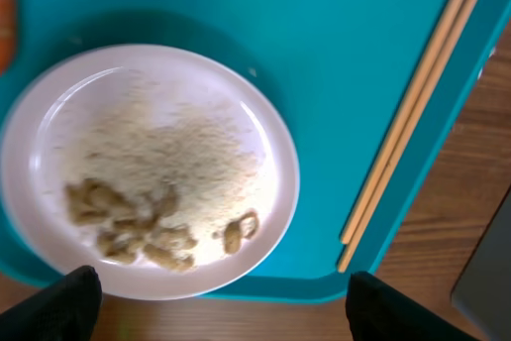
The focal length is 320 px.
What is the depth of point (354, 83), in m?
0.203
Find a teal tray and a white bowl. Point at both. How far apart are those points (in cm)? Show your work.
Teal tray: at (330, 44), depth ≈ 19.0 cm
White bowl: at (79, 87), depth ≈ 18.8 cm
Offset across the image ≈ 15.0 cm
Depth offset = 19.0 - 18.8 = 0.2 cm
Distance = √(offset across the image² + depth offset²) = √(15.0² + 0.2²) = 15.0 cm
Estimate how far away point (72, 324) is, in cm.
8.0
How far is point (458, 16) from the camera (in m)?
0.186
